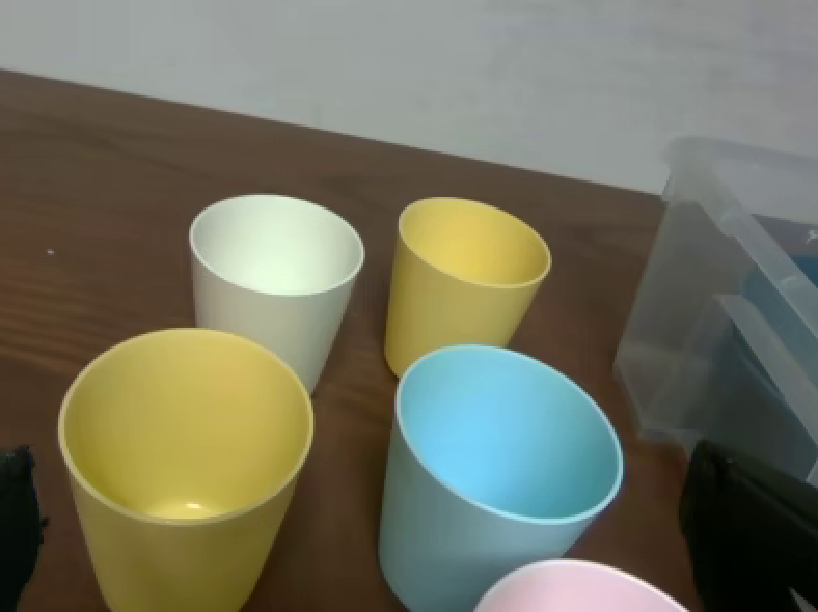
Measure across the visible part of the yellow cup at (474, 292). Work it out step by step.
Actual span ≈ 6.4 cm
Edge pixels: (393, 282), (531, 299)
Span in pixels = √((531 - 393)² + (299 - 282)²) = 139 px
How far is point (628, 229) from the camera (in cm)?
54.5
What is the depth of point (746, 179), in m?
0.346
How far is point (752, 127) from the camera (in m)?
0.555
